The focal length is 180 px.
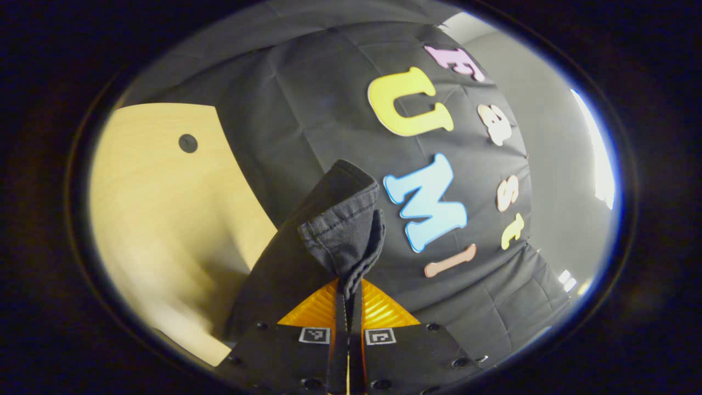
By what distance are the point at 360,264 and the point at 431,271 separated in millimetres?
824

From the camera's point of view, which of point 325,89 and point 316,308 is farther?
point 325,89

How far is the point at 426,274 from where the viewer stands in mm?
755

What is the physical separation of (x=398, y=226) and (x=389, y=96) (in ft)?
1.993

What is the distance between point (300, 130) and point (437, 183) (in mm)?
597

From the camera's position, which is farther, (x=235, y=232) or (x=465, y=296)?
(x=465, y=296)

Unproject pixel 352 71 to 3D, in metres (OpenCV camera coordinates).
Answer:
(0.011, -0.626, 0.551)

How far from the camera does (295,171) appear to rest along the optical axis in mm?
628

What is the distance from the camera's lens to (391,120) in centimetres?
59.7

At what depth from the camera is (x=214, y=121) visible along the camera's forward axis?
0.376m

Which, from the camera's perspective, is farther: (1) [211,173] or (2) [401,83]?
(2) [401,83]

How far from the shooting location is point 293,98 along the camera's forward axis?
0.583 meters

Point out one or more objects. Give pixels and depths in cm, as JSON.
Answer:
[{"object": "cuff", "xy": [343, 236], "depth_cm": 13.1}]

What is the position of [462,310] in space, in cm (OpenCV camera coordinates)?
(64.6, 71.8, 65.7)

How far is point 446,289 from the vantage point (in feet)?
2.609

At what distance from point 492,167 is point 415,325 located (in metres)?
0.919

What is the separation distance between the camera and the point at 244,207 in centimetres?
43.1

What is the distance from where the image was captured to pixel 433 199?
67.1 cm
